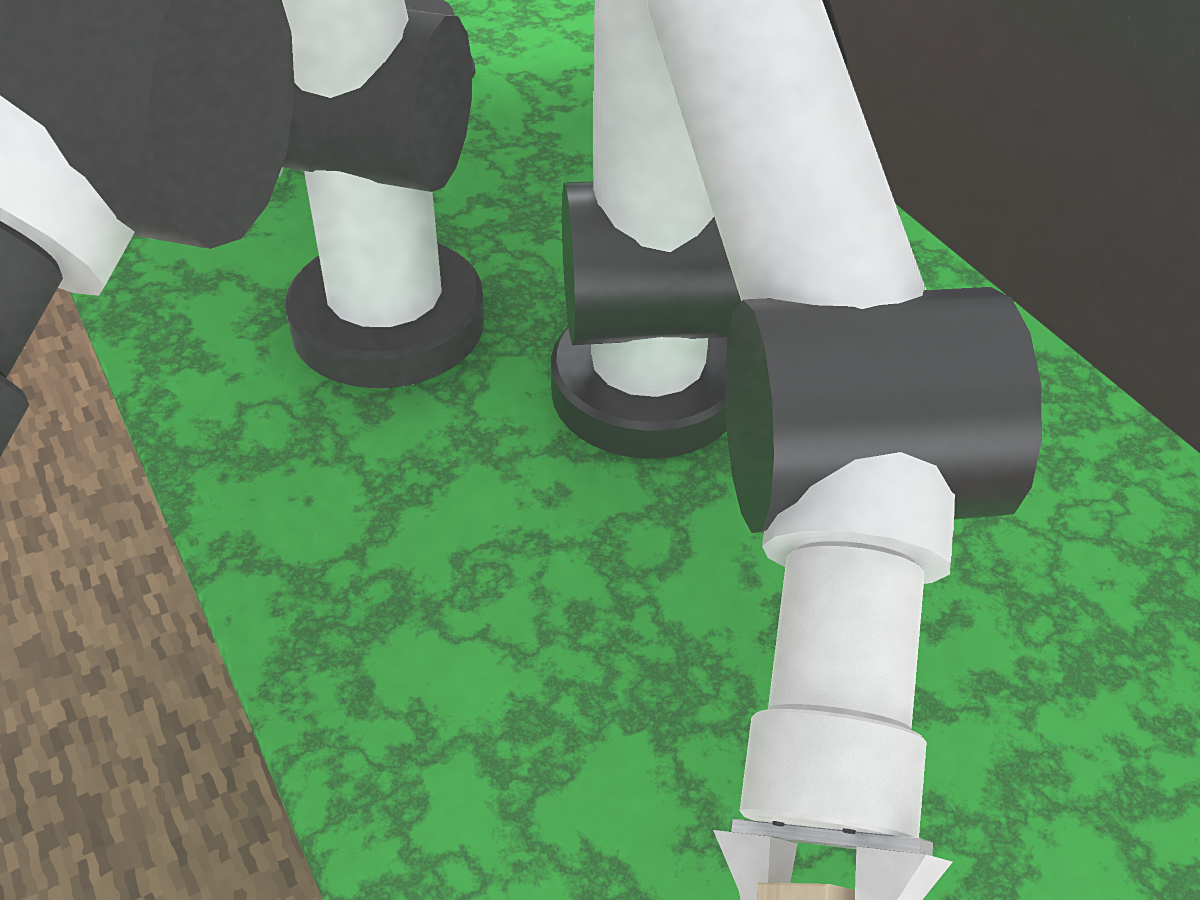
Estimate the depth separation of point column 304, row 214 relative to point column 597, row 411. Use cm. Just the number.
20.7
How big is the depth gap between point column 566, row 250 and point column 245, row 89? Use cm. Just the number.
34.3
Looking at this photo, would you say point column 297, row 142 is nearer to the camera than point column 969, row 65? Return a boolean.
true
From this vantage point, how far off is point column 872, row 646? Use cm. Just the number.
49.8
